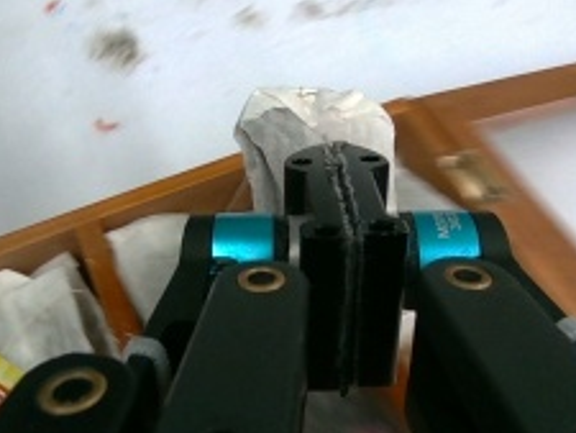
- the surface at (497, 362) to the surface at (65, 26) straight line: 30.6 cm
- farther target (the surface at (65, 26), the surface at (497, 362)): the surface at (65, 26)
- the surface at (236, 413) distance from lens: 5.3 cm
